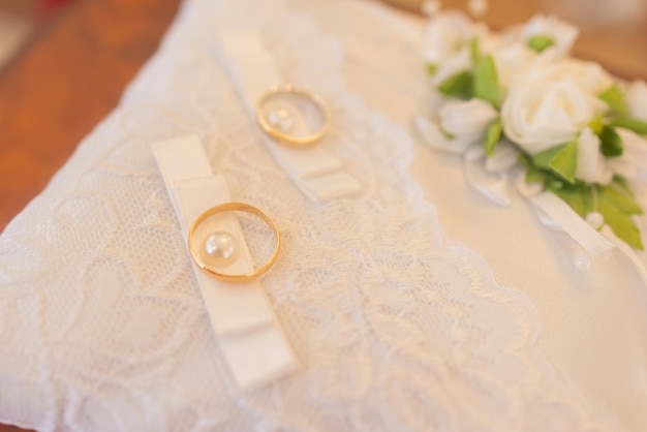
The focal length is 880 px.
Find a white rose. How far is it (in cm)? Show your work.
Location: (547, 113)
Edges: (503, 122), (602, 101)
Apparent span = √((602 − 503)² + (122 − 101)²) = 101 px
Real span ≈ 2.6 cm
Depth = focal length × real span / apparent span = 880 × 2.6 / 101 = 22.7 cm
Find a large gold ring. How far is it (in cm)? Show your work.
Location: (226, 244)
Edges: (189, 250), (279, 237)
Apparent span = √((279 − 189)² + (250 − 237)²) = 91 px
Real span ≈ 2.1 cm
Depth = focal length × real span / apparent span = 880 × 2.1 / 91 = 20.3 cm
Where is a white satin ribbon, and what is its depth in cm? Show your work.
Location: (224, 299)
Edges: (175, 140), (268, 381)
Apparent span = √((268 − 175)² + (381 − 140)²) = 258 px
Real span ≈ 5.7 cm
Depth = focal length × real span / apparent span = 880 × 5.7 / 258 = 19.4 cm
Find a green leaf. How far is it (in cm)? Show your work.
Location: (620, 222)
Edges: (598, 194), (643, 249)
Apparent span = √((643 − 598)² + (249 − 194)²) = 71 px
Real span ≈ 1.8 cm
Depth = focal length × real span / apparent span = 880 × 1.8 / 71 = 22.3 cm
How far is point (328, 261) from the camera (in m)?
0.207
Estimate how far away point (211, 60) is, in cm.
25.2
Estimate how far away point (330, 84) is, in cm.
25.3
